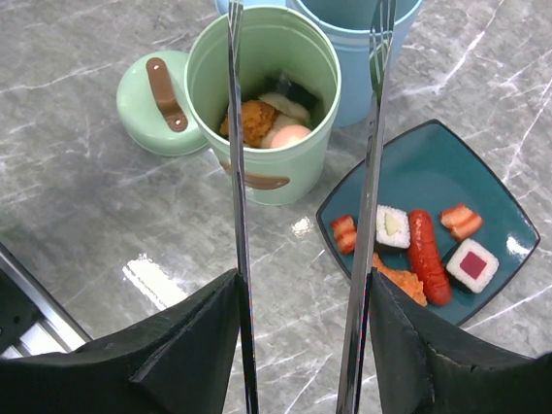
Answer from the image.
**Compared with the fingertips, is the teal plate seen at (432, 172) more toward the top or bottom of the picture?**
Top.

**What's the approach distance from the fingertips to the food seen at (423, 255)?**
13.4 centimeters.

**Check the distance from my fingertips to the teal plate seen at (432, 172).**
28.7 centimeters.

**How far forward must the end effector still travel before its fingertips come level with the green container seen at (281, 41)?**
21.6 centimeters.

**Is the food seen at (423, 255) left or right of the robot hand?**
Right.

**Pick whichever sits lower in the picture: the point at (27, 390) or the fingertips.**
The point at (27, 390).

